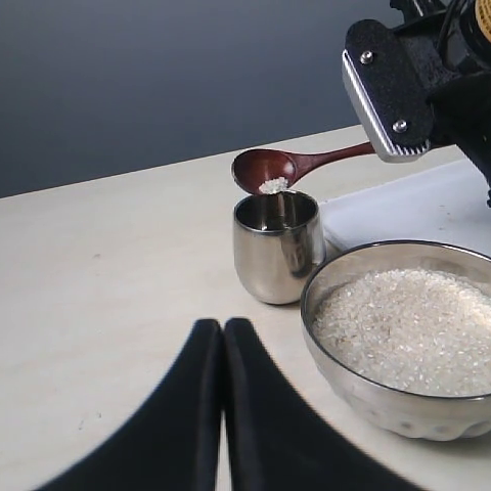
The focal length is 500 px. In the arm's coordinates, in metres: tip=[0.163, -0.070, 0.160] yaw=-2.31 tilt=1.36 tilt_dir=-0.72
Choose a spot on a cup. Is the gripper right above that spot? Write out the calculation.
Cup: pixel (277, 250)
Where the gripper would land: below the picture
Error right in the picture ≈ 0.033 m
Error up in the picture ≈ 0.237 m
Picture right, in the arm's axes = (cos(yaw), sin(yaw)) = (cos(-2.31), sin(-2.31)) = (-0.674, -0.739)
Picture up, in the arm's axes = (-sin(yaw), cos(yaw)) = (0.739, -0.674)
Move = error right * picture right + error up * picture up = 0.033 * (-0.674, -0.739) + 0.237 * (0.739, -0.674) = (0.153, -0.184) m
Goal = tip + move = (0.163, -0.070) + (0.153, -0.184) = (0.316, -0.254) m
Length of the move = sqrt(0.153^2 + (-0.184)^2) = 0.239 m
Lined up (within 0.02 m)? 0.239 >= 0.02, so no
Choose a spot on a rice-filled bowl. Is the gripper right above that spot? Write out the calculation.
Rice-filled bowl: pixel (372, 398)
Where the gripper would land: below the picture
Error right in the picture ≈ 0.070 m
Error up in the picture ≈ 0.098 m
Picture right, in the arm's axes = (cos(yaw), sin(yaw)) = (cos(-2.31), sin(-2.31)) = (-0.674, -0.739)
Picture up, in the arm's axes = (-sin(yaw), cos(yaw)) = (0.739, -0.674)
Move = error right * picture right + error up * picture up = 0.070 * (-0.674, -0.739) + 0.098 * (0.739, -0.674) = (0.025, -0.118) m
Goal = tip + move = (0.163, -0.070) + (0.025, -0.118) = (0.188, -0.188) m
Length of the move = sqrt(0.025^2 + (-0.118)^2) = 0.121 m
Lined up (within 0.02 m)? 0.121 >= 0.02, so no
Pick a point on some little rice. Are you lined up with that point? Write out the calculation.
Little rice: pixel (273, 185)
Where the gripper would land: below the picture
Error right in the picture ≈ 0.037 m
Error up in the picture ≈ 0.304 m
Picture right, in the arm's axes = (cos(yaw), sin(yaw)) = (cos(-2.31), sin(-2.31)) = (-0.674, -0.739)
Picture up, in the arm's axes = (-sin(yaw), cos(yaw)) = (0.739, -0.674)
Move = error right * picture right + error up * picture up = 0.037 * (-0.674, -0.739) + 0.304 * (0.739, -0.674) = (0.200, -0.232) m
Goal = tip + move = (0.163, -0.070) + (0.200, -0.232) = (0.363, -0.302) m
Length of the move = sqrt(0.200^2 + (-0.232)^2) = 0.306 m
Lined up (within 0.02 m)? 0.306 >= 0.02, so no
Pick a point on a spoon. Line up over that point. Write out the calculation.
Spoon: pixel (284, 166)
Where the gripper would land: below the picture
Error right in the picture ≈ 0.048 m
Error up in the picture ≈ 0.324 m
Picture right, in the arm's axes = (cos(yaw), sin(yaw)) = (cos(-2.31), sin(-2.31)) = (-0.674, -0.739)
Picture up, in the arm's axes = (-sin(yaw), cos(yaw)) = (0.739, -0.674)
Move = error right * picture right + error up * picture up = 0.048 * (-0.674, -0.739) + 0.324 * (0.739, -0.674) = (0.207, -0.254) m
Goal = tip + move = (0.163, -0.070) + (0.207, -0.254) = (0.370, -0.324) m
Length of the move = sqrt(0.207^2 + (-0.254)^2) = 0.328 m
Lined up before the move (within 0.02 m)? 0.328 >= 0.02, so no
